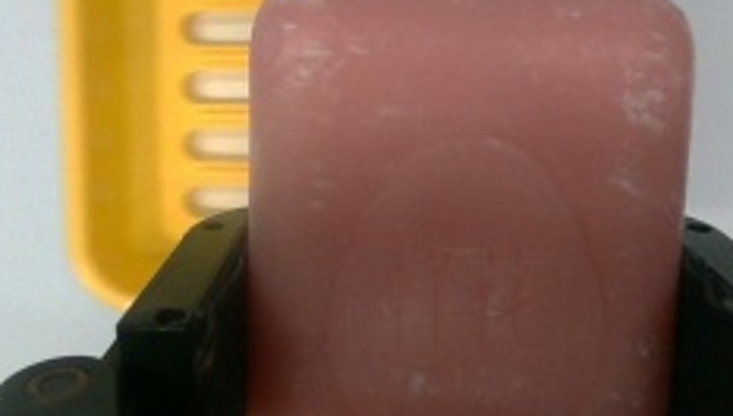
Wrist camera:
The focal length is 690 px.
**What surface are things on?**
A plain, whitish surface is visible in the background.

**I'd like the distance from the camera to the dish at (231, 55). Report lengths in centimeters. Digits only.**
20.8

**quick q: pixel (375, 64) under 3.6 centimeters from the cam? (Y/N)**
N.

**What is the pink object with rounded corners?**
It looks like a bar of soap.

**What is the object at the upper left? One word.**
Dish

